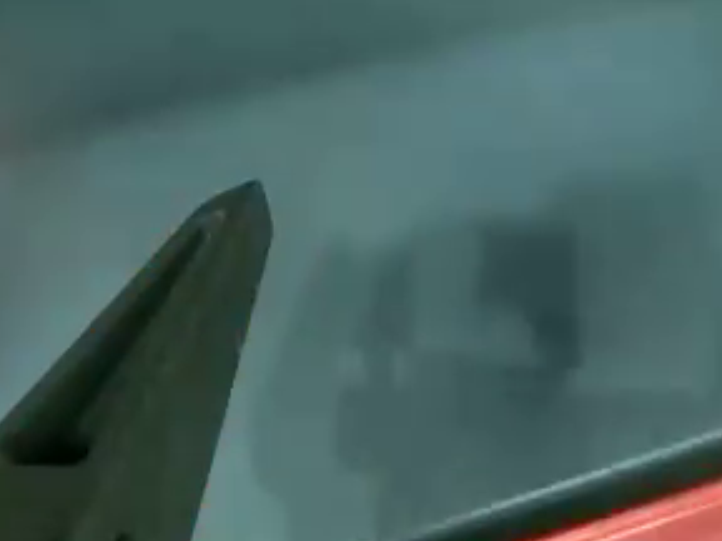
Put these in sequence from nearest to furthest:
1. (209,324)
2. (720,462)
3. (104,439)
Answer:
(104,439), (209,324), (720,462)

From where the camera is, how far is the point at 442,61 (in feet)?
0.842

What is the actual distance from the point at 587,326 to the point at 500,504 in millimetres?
52

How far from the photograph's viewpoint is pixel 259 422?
0.713ft

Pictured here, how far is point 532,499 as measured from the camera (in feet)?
0.649

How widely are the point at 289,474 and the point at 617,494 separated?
0.081 m

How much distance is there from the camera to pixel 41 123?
0.267m

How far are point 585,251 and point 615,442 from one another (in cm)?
5.4

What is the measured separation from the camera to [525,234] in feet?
0.747

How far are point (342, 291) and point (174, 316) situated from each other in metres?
0.128

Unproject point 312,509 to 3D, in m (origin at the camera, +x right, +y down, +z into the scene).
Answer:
(-0.011, 0.058, 0.206)

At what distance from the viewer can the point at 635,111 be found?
0.783 ft

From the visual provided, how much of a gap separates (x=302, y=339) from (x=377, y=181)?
0.051m

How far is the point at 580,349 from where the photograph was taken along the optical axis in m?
0.211

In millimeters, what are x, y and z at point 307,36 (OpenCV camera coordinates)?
(-16, -74, 268)

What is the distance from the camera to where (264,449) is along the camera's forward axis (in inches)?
8.43

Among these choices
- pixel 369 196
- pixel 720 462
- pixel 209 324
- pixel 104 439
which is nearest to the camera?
pixel 104 439

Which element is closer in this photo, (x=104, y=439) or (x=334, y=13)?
(x=104, y=439)

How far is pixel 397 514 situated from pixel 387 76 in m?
0.132

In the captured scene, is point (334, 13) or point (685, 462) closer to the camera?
point (685, 462)

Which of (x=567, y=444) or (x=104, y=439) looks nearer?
(x=104, y=439)

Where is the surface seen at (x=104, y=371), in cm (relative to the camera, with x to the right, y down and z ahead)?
(-2.7, 1.1, 9.5)

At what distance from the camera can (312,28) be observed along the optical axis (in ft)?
0.881
